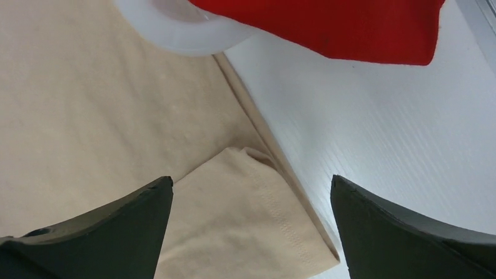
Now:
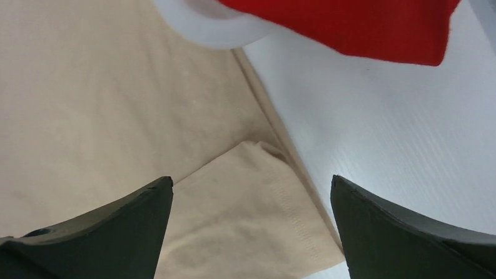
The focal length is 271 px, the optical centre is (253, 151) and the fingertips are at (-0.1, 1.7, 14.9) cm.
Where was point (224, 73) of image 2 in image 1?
[203, 76]
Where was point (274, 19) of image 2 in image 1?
[252, 22]
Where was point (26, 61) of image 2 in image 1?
out of view
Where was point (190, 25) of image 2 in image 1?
[160, 31]
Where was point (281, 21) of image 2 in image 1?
[259, 24]
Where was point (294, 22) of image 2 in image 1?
[274, 24]
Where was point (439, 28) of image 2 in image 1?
[429, 26]
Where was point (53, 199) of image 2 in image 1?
[27, 217]
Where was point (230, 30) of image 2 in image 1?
[206, 35]
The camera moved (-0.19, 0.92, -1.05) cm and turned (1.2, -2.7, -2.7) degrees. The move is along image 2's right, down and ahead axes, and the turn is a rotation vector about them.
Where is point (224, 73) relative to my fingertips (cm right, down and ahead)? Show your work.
In image 1: (203, 76)
Lens distortion: small
Corrected for the turn = (203, 76) rotated by (-1.2, 2.7, 2.7) degrees = (220, 81)
Disparity in y = 81 - 73 = 8 px, too small to triangulate
Depth ~ 23.7 cm
Right of the camera = (x - centre x) * depth / focal length = (224 - 253) * 23.7 / 271 = -2.5 cm
Down from the camera = (y - centre y) * depth / focal length = (73 - 151) * 23.7 / 271 = -6.8 cm
Offset = (right, down, depth) - fingertips = (-2.5, -6.8, 23.7) - (-0.1, 1.7, 14.9) = (-2.4, -8.5, 8.8) cm
Between the fingers? no
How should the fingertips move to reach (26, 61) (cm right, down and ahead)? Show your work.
In image 1: out of view, so can't triangulate
Depth ~ 26.1 cm
Right of the camera ~ -22.1 cm
Down from the camera ~ -8.8 cm
Offset = (right, down, depth) - fingertips = (-22.1, -8.8, 26.1) - (-0.1, 1.7, 14.9) = (-22.0, -10.5, 11.2) cm
Between the fingers? no
